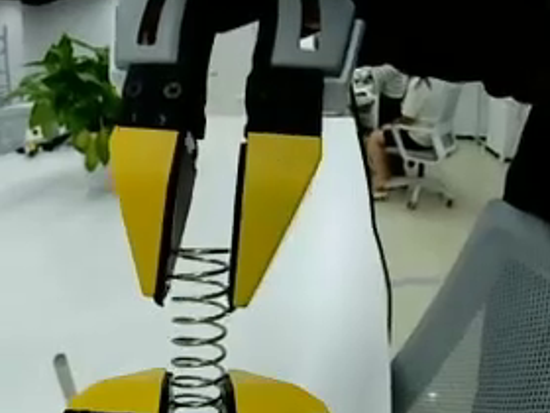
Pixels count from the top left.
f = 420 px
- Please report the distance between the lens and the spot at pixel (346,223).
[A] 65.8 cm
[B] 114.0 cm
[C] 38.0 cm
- A
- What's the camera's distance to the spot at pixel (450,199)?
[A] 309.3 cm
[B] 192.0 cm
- A
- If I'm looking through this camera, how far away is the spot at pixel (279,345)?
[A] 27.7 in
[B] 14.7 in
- B
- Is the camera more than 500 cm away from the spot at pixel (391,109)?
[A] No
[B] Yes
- A
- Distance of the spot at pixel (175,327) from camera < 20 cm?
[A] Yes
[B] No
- B
